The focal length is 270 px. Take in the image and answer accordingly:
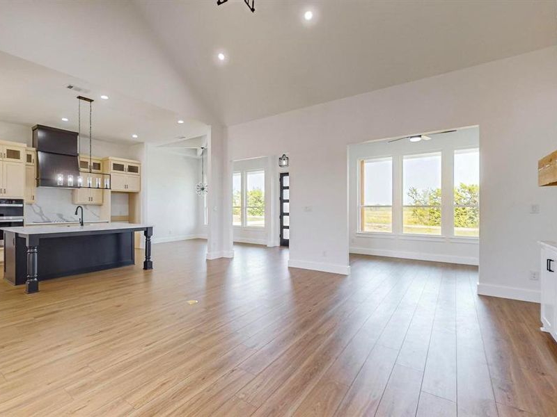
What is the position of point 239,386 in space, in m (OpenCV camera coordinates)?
(-0.26, 1.23, 1.86)

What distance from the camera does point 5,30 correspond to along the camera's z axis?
3.51 meters

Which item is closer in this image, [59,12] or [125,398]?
[125,398]

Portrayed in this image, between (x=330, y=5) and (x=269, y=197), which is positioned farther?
(x=269, y=197)

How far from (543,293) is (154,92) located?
6.36 meters

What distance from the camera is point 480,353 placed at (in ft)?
7.14

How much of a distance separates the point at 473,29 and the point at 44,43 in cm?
565

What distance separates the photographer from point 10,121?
6509 mm

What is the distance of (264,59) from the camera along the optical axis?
15.2 ft

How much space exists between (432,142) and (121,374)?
661 centimetres

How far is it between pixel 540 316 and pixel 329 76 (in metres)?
4.29

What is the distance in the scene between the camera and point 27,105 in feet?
18.0

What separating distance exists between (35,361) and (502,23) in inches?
232

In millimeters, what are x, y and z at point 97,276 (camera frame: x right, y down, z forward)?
(-3171, 1209, 4887)

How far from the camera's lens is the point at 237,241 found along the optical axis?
9.57 metres

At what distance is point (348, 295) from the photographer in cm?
370

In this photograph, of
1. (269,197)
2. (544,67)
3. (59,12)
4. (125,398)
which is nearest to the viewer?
(125,398)

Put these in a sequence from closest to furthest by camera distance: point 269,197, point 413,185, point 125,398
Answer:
point 125,398, point 413,185, point 269,197

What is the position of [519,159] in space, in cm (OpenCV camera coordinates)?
(322, -66, 340)

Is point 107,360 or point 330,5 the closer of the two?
point 107,360

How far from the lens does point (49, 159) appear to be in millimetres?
6695

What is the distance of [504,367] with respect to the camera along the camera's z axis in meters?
1.97

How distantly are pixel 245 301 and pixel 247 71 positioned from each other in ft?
13.2
